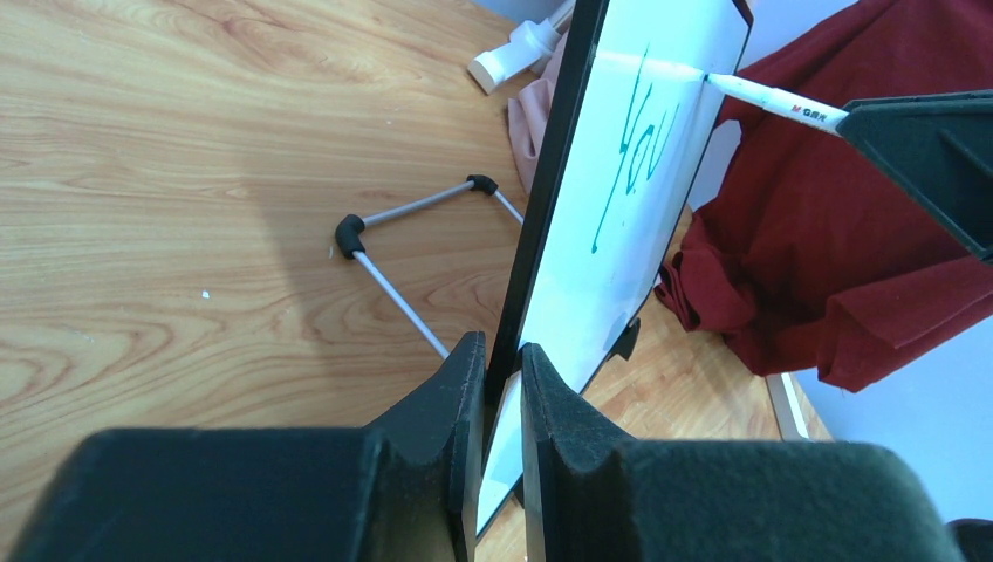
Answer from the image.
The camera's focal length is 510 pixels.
Prompt: If the white marker at (798, 108) were removed, would the number of items to the left of the gripper, from the camera's view, go down? Format: JSON
Response: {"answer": "no"}

Prompt: If a tool sits on the right side of the white marker at (798, 108) in the camera's view and pushes it sideways, will the white marker at (798, 108) move away from the gripper? Format: JSON
Response: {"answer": "no"}

